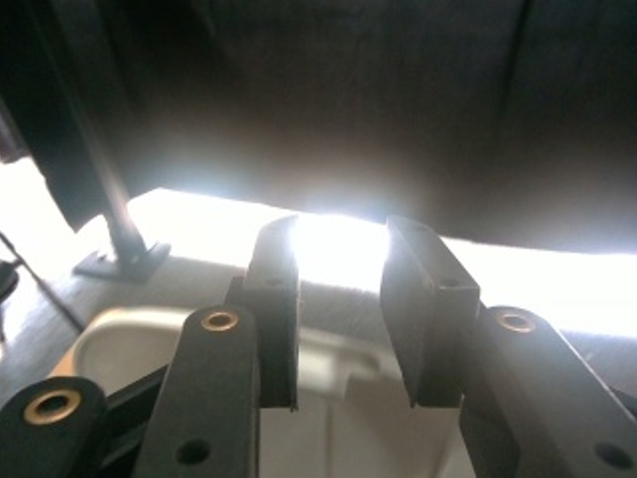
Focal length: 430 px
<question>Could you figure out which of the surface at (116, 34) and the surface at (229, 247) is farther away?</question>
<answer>the surface at (229, 247)</answer>
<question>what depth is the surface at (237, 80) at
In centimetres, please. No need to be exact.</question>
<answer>118 cm</answer>
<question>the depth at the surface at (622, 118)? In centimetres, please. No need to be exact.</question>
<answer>99 cm</answer>
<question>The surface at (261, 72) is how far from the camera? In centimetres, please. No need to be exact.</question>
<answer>114 cm</answer>
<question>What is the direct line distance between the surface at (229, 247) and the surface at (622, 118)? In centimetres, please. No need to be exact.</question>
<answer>116 cm</answer>
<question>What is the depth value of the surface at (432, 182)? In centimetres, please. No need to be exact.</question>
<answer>121 cm</answer>
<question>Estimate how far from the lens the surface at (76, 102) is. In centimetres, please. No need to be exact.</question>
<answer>117 cm</answer>
